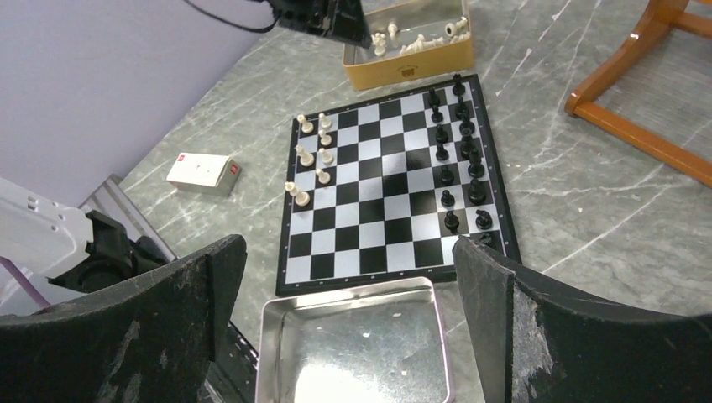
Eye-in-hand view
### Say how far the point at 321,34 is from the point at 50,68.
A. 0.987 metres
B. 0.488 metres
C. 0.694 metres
B. 0.488 metres

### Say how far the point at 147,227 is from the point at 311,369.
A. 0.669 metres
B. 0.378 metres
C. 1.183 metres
B. 0.378 metres

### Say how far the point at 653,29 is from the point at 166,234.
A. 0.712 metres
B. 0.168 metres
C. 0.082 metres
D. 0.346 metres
A. 0.712 metres

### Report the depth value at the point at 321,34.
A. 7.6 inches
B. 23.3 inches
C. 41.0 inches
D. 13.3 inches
D. 13.3 inches

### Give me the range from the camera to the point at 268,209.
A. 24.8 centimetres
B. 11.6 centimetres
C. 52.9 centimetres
C. 52.9 centimetres

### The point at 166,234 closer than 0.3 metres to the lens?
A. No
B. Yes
A. No

